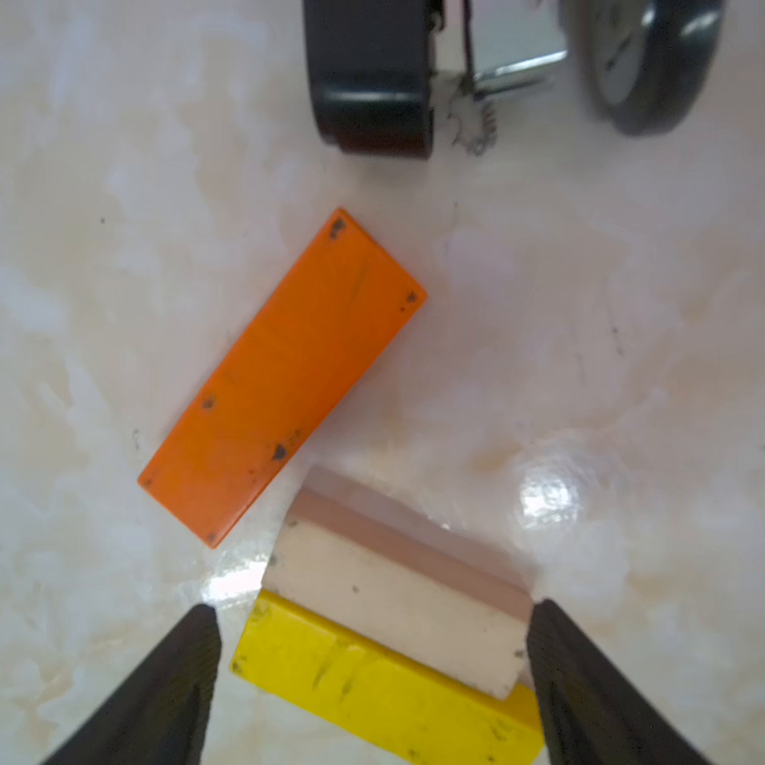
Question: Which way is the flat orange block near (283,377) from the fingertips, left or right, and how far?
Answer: Left 22 millimetres

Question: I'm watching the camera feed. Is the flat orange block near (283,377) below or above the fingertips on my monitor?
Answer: Above

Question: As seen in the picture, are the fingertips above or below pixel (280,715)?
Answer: Above

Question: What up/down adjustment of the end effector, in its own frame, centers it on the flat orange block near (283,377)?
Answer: Up 40 millimetres

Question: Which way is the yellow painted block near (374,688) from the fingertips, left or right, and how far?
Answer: Right 2 millimetres

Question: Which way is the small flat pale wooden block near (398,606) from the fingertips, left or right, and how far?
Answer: Right 8 millimetres

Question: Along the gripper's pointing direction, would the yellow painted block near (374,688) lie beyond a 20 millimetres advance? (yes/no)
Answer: No

